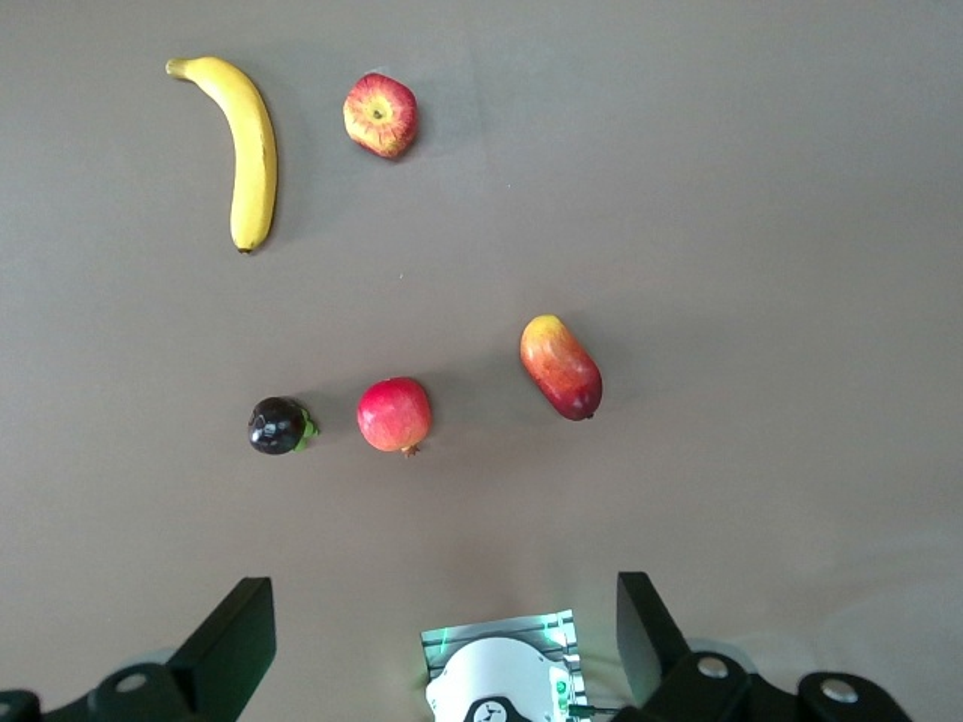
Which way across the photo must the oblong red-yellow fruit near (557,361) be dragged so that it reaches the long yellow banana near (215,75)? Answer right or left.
left
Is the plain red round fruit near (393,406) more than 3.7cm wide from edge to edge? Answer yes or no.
yes
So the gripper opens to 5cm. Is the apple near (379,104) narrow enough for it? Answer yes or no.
no
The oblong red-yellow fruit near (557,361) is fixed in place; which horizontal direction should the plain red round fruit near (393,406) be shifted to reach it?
right
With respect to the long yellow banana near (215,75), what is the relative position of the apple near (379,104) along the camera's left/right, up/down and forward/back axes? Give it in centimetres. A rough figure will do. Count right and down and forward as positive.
16, 4, -2
